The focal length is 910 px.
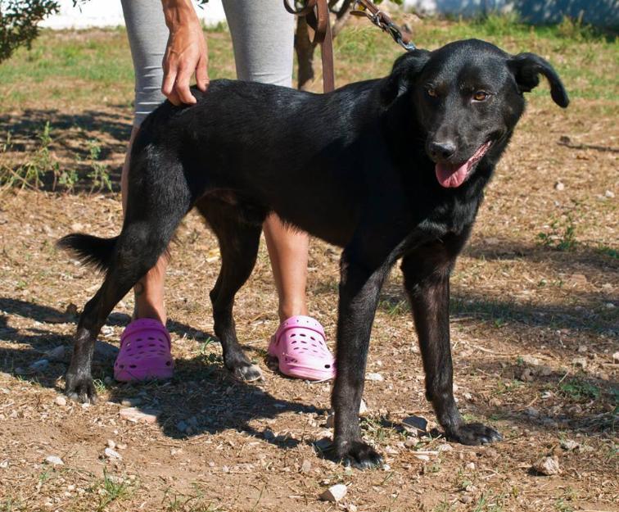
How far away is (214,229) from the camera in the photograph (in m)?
3.70

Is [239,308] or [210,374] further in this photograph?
[239,308]

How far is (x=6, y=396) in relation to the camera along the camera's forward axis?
10.9 feet

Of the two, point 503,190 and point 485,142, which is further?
point 503,190

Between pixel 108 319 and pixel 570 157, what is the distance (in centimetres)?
418

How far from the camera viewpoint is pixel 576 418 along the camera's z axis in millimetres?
3297

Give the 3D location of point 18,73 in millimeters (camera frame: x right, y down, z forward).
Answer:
(-3065, -1922, 9547)

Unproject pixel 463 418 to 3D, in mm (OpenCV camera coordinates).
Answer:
(563, 592, 3309)

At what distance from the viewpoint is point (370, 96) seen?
9.84 ft

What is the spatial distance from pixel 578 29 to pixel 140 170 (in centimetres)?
1095

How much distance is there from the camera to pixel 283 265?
379cm

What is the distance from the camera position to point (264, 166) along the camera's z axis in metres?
3.17

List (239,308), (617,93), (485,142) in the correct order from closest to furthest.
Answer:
(485,142) → (239,308) → (617,93)

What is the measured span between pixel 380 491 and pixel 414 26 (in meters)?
11.0

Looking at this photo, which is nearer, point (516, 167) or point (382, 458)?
point (382, 458)

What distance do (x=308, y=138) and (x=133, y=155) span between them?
2.37 ft

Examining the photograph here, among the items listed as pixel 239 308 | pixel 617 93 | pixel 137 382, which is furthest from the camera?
pixel 617 93

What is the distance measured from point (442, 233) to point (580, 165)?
4.32 m

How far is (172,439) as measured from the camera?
3.13 m

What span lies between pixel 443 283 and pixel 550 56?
29.0ft

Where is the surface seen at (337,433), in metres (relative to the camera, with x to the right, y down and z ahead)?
(0.09, 0.58, 2.96)

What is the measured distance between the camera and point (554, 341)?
158 inches

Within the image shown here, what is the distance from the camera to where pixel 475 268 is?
16.3 feet
